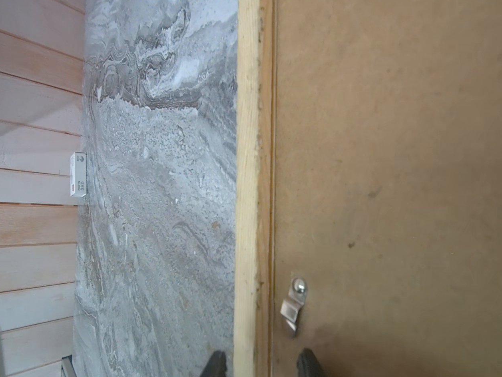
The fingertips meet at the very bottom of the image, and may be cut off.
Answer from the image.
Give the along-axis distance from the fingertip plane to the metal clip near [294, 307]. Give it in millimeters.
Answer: 16 mm
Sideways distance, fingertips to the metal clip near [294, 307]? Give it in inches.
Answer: right 0.6 in
